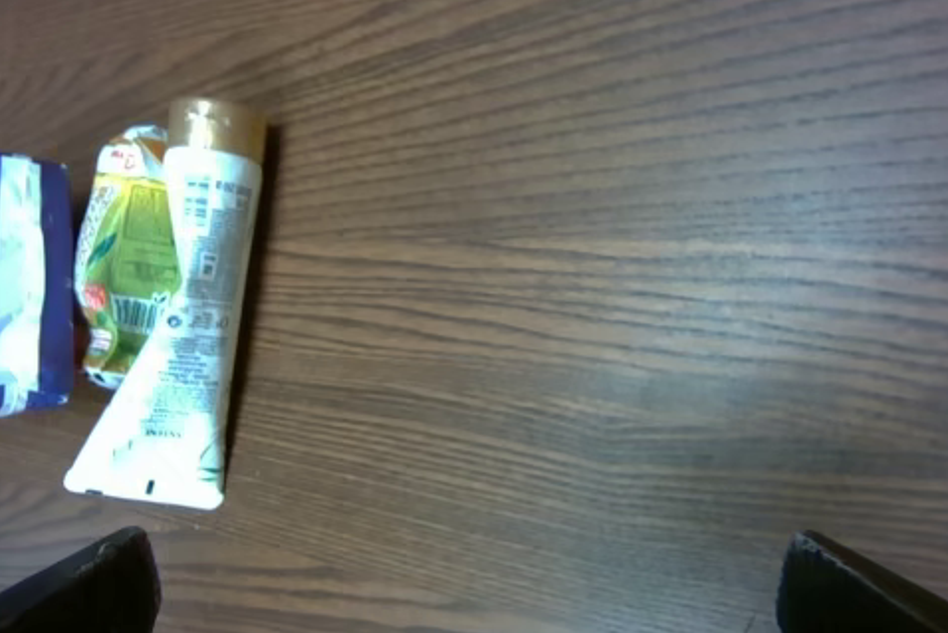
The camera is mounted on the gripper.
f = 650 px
Would you say the packet located at [123, 262] is left or right of the gripper?
Left
What's the spacing between the jaw tips and the gold cap? No need to be exact.
28 cm
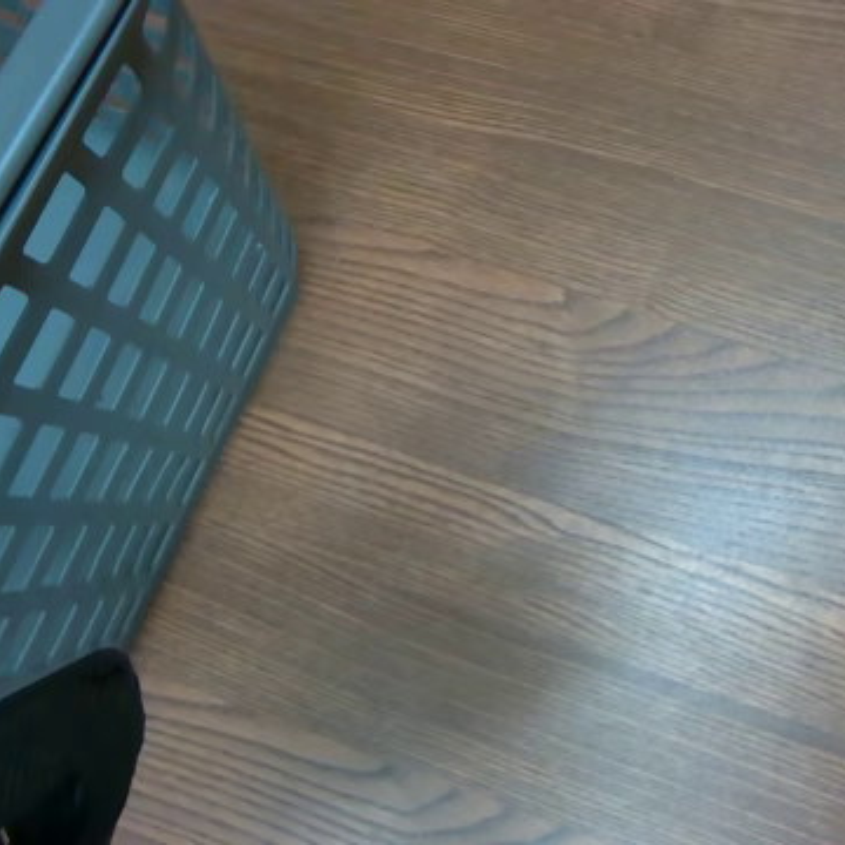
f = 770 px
Would you say the grey basket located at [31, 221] is left or right of the gripper?
Left
